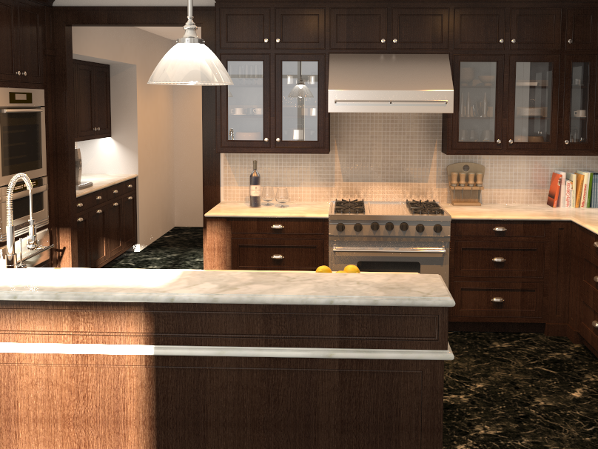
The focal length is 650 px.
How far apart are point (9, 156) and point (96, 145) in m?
2.82

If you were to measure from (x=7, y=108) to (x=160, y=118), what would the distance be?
3.73m

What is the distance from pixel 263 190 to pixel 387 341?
318cm

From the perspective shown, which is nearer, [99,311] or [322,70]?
[99,311]

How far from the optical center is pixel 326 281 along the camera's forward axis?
7.90 ft

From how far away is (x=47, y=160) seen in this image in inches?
216

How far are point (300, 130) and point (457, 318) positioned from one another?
6.20ft

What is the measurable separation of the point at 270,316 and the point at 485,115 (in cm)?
335

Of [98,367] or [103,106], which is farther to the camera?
[103,106]

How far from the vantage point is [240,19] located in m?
5.03

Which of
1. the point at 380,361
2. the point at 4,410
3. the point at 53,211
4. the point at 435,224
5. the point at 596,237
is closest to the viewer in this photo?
the point at 380,361

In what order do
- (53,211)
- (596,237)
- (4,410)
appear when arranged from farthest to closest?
1. (53,211)
2. (596,237)
3. (4,410)

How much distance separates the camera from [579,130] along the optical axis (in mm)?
4977

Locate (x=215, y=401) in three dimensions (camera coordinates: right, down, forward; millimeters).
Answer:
(-286, 606, 2356)

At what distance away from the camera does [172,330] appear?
7.62 ft

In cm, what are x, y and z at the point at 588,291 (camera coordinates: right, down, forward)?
(201, 46, 452)

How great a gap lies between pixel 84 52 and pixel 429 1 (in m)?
3.19

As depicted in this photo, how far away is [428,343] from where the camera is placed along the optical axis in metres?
2.25

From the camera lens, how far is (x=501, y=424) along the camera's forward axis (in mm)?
3656

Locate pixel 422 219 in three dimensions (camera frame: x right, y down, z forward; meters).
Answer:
(0.92, -0.04, 4.82)

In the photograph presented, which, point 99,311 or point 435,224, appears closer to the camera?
point 99,311

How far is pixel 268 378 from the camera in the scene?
7.63 feet

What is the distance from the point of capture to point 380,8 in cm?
492
